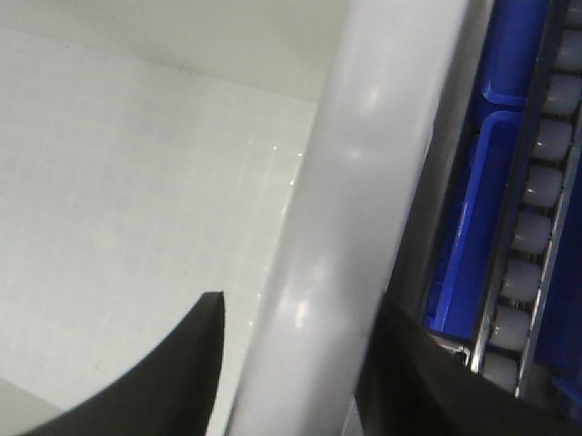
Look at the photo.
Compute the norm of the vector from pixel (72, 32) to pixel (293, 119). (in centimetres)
15.8 cm
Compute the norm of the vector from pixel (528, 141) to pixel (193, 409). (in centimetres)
32.5 cm
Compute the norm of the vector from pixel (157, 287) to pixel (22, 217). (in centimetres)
12.8 cm
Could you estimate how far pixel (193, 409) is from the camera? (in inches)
3.2 in
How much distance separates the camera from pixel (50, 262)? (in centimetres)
33.3 cm
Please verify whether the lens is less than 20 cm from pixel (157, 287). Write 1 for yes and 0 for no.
0
